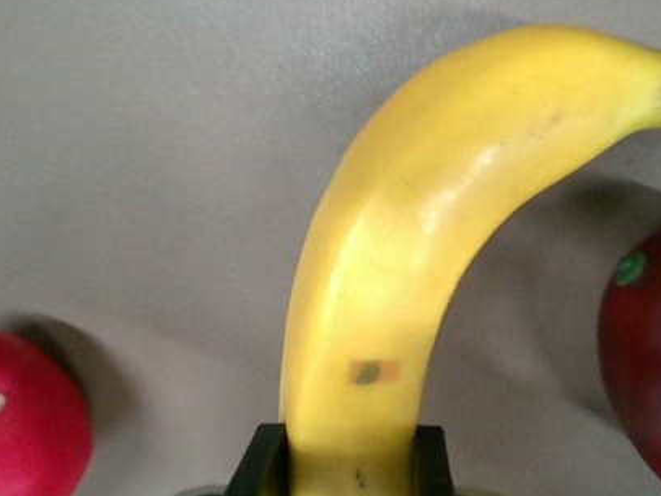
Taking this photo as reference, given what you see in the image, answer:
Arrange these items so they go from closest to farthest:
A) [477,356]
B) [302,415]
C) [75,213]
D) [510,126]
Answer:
1. [510,126]
2. [302,415]
3. [477,356]
4. [75,213]

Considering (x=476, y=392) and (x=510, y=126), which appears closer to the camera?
(x=510, y=126)

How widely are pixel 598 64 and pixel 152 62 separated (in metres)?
0.134

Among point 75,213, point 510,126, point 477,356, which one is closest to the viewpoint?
point 510,126

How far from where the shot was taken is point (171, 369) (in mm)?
229

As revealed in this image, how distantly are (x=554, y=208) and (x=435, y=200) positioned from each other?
0.065 meters

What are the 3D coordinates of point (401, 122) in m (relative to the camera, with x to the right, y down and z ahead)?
(0.016, -0.028, 0.138)

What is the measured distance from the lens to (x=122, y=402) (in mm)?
237

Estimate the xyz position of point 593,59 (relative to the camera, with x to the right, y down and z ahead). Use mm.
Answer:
(56, -40, 129)

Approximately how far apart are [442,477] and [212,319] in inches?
4.34

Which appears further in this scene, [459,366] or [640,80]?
[459,366]

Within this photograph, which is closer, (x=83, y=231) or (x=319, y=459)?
(x=319, y=459)

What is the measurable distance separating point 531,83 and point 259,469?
0.332ft

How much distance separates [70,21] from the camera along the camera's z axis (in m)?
0.204

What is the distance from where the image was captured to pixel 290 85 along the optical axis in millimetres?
191

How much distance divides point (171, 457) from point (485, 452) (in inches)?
4.52

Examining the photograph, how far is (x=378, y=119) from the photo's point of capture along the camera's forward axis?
145 mm

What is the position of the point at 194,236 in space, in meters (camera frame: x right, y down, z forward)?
(-0.044, -0.004, 0.213)

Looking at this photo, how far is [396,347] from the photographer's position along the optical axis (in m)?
0.140

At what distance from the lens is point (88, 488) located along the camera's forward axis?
25.2 centimetres

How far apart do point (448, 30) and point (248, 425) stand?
0.148 metres

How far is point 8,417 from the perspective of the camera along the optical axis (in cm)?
19.6

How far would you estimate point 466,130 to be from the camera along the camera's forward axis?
0.427 feet
